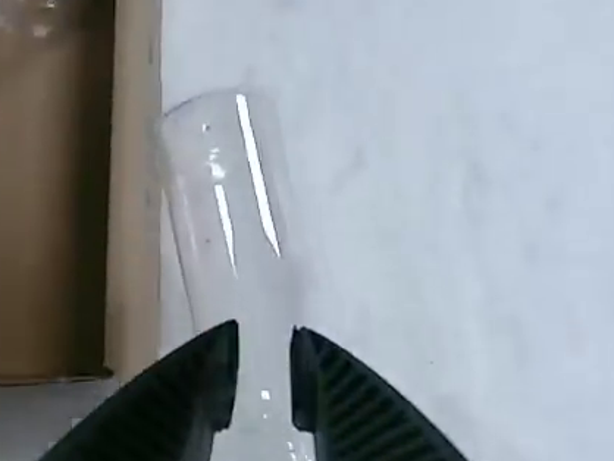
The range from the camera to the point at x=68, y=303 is 21.0cm.
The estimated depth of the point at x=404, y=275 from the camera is 22.0cm.
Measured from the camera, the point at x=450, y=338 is 21.4cm away.
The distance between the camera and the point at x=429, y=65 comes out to 24.1cm.
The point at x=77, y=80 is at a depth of 23.2cm.
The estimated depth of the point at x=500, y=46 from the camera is 24.4cm.
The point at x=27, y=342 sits 20.5cm from the camera.
